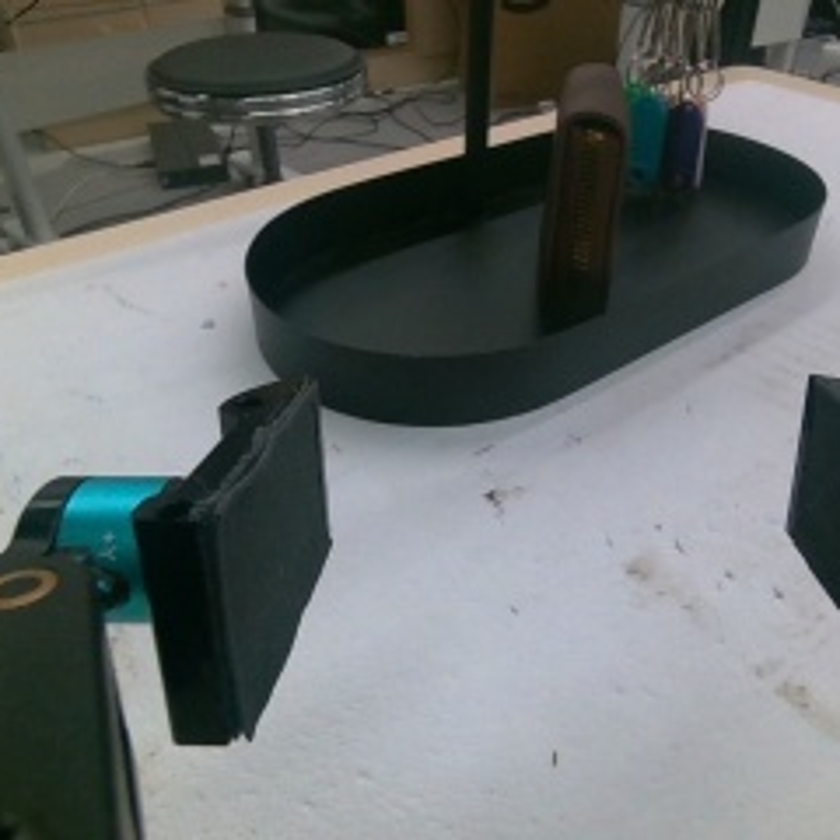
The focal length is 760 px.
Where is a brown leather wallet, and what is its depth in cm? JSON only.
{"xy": [582, 194], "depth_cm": 27.2}
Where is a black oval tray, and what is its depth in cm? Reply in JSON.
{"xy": [330, 316], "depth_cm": 32.4}
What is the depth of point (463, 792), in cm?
17.0
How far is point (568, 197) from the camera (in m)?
0.274
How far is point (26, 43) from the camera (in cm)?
179.7
